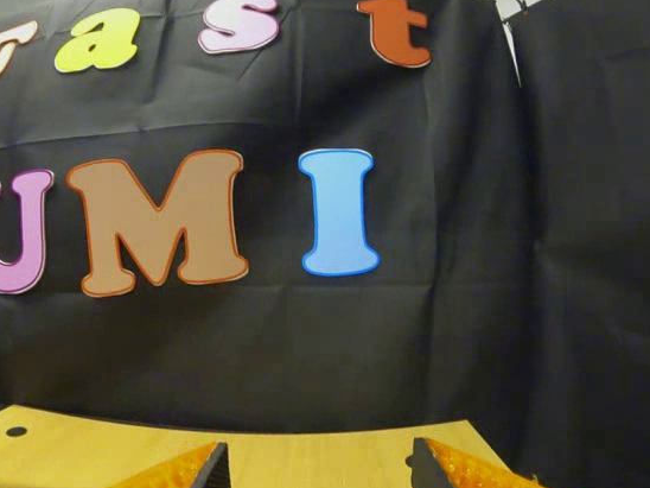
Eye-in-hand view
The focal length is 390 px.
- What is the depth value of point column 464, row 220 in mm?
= 786
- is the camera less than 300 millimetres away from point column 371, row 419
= Nope
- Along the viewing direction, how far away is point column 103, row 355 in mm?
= 690
